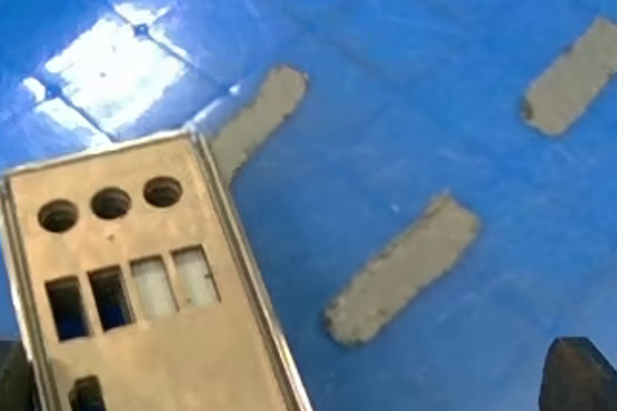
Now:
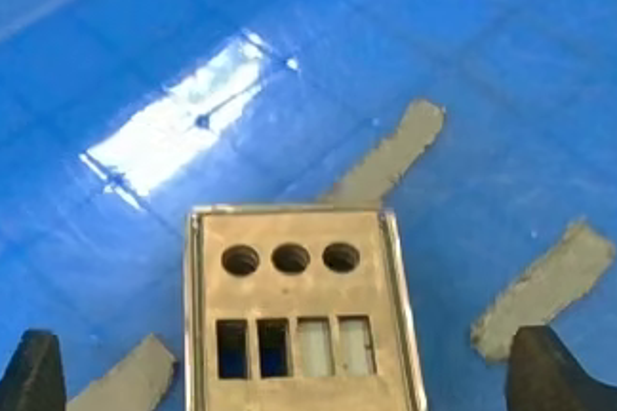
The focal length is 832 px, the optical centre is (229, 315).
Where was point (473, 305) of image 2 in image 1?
[328, 285]
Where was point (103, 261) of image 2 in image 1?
out of view
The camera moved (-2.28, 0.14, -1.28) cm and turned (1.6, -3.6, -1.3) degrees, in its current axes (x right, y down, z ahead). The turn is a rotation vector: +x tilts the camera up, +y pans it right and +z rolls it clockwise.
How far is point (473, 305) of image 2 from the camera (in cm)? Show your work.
In image 1: (328, 285)
Lens distortion: small
With the camera's turn undone = (328, 285) rotated by (-1.6, 3.6, 1.3) degrees = (382, 311)
Disparity in x = 382 - 473 = -91 px
Pixels from centre = 382 - 229 = 153 px
Depth = (focal length * move right - pixels from centre * move ahead) / disparity = (832 * (-2.28) - 153 * (-1.28)) / (-91) = (-1896.96 - (-195.84)) / (-91) = -1701.12 / (-91) = 18.7 cm
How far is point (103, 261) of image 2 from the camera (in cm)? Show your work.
In image 1: out of view, so can't triangulate
Depth by eye ≈ 19.2 cm
